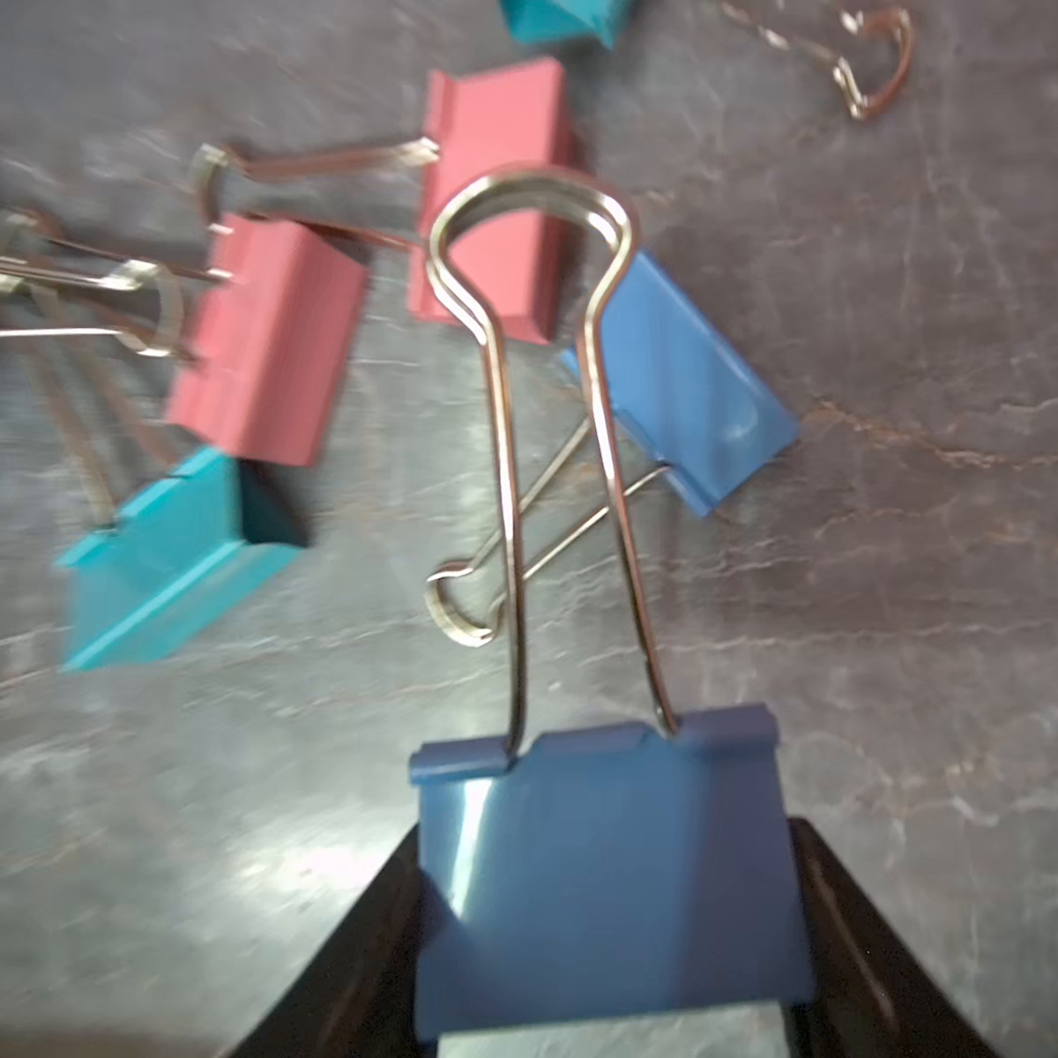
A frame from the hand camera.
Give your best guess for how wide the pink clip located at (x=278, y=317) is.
Close to 4 centimetres.
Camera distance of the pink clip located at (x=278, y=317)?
Roughly 14 centimetres.
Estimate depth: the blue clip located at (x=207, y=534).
I'd estimate 14 centimetres.
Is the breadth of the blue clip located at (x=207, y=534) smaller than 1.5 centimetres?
No
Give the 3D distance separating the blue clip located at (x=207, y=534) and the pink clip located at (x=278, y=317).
roughly 5 centimetres
